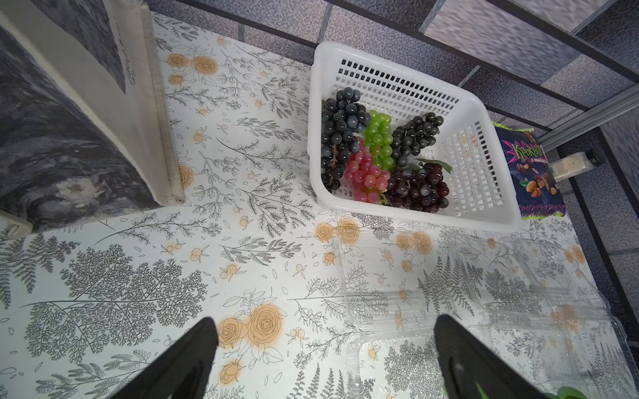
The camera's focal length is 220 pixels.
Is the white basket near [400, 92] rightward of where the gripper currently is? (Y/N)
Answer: Y
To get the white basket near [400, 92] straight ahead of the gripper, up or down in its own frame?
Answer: up
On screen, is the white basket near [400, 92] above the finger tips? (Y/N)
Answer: Y
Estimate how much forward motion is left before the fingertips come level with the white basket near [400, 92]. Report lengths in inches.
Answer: about 15.6 in
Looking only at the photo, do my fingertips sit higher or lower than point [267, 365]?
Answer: higher
